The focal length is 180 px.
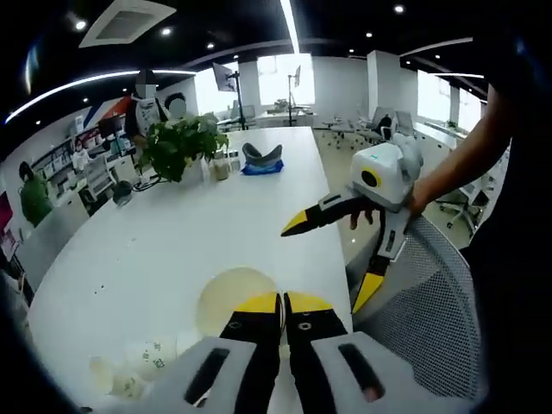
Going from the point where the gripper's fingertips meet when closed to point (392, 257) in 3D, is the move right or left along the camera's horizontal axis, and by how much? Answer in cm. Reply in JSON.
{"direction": "right", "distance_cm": 12.5}

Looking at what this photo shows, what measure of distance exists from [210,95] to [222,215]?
555.6 centimetres

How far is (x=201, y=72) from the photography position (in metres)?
4.184

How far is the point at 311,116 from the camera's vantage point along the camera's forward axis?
9.776ft

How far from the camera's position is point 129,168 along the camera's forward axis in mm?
2212

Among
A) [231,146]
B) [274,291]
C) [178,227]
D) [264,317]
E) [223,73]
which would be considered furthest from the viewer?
[223,73]

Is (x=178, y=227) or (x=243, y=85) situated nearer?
(x=178, y=227)

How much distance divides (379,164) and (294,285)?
25.5 cm

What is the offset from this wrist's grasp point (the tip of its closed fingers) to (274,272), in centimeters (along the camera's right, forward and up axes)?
(-0.9, 22.4, -8.0)

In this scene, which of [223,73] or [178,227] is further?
[223,73]

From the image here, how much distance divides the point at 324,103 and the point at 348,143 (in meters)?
1.546

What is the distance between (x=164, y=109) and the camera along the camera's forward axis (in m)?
1.245

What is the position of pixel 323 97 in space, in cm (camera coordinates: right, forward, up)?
(121.5, 434.6, 305.4)

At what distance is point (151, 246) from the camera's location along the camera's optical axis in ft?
1.387

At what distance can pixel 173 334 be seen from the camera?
0.742ft

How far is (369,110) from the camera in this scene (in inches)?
160.23

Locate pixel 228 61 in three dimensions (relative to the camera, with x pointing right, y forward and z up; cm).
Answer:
(-157.8, 414.3, 444.8)

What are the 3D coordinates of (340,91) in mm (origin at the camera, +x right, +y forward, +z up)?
(1672, 4179, 3199)

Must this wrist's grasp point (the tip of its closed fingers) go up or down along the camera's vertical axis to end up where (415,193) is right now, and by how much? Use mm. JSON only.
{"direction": "up", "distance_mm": 68}

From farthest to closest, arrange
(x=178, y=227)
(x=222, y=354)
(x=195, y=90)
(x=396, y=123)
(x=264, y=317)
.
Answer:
(x=195, y=90), (x=396, y=123), (x=178, y=227), (x=264, y=317), (x=222, y=354)

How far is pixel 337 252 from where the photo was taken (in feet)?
1.230

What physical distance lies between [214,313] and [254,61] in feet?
19.844

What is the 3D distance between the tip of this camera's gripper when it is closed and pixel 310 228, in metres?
0.148

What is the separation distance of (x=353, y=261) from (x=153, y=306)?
0.422 m

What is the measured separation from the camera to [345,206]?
0.245 m

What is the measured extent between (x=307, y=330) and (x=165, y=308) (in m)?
0.351

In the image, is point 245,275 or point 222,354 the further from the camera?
point 245,275
